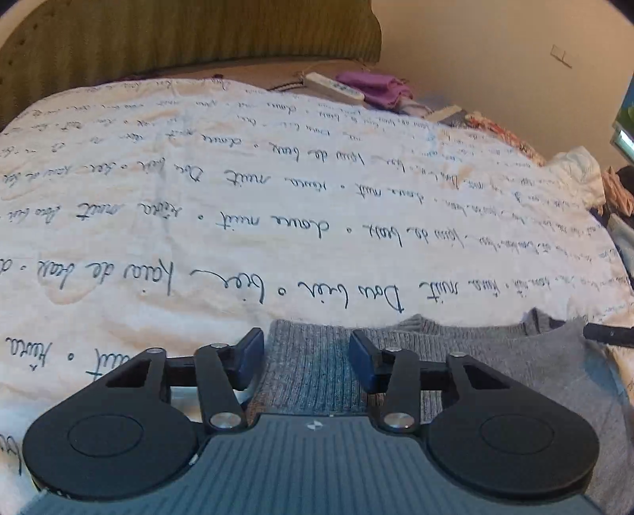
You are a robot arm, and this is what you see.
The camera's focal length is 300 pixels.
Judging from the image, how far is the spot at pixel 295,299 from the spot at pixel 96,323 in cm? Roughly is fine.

13cm

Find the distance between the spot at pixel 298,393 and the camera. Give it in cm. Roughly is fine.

14cm

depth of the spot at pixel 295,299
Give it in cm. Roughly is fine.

19cm

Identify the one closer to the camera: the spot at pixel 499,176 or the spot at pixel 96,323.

the spot at pixel 96,323

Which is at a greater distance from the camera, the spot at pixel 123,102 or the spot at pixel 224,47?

the spot at pixel 224,47

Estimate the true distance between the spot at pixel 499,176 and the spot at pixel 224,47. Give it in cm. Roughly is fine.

89cm

